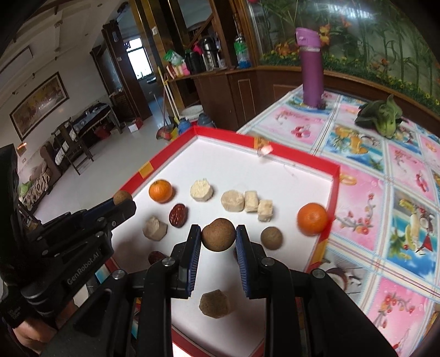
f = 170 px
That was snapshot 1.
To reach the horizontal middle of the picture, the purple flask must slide left.
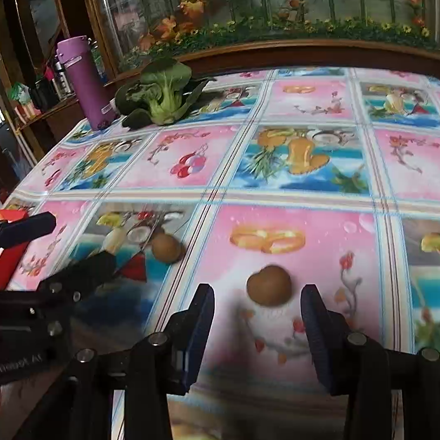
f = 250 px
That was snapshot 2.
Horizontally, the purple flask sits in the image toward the left.
